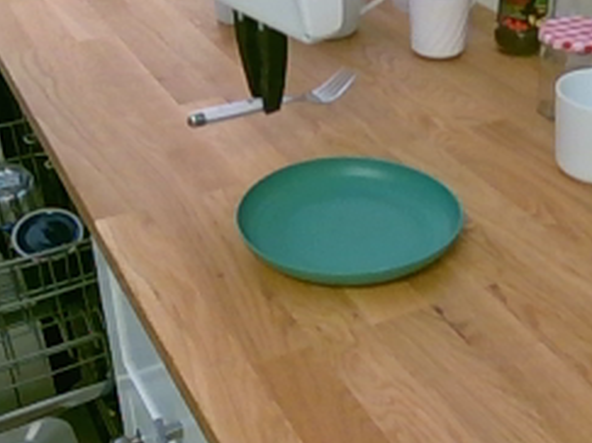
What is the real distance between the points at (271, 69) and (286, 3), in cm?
9.9
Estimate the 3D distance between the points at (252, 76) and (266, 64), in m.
0.033
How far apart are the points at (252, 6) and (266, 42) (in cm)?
3.6
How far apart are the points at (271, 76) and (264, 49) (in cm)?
3.1
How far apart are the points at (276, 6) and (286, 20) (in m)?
0.016
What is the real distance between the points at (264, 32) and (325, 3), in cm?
9.0
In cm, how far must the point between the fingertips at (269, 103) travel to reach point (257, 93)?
1.7
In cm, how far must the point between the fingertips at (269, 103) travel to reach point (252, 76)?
3.2
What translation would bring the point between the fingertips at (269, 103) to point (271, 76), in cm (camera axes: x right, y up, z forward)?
0.5, 2.1, -3.2
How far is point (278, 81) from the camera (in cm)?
89.8
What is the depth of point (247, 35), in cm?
88.0
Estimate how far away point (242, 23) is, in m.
0.879
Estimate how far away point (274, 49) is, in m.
0.870
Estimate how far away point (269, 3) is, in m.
0.815
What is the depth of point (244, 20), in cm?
87.4
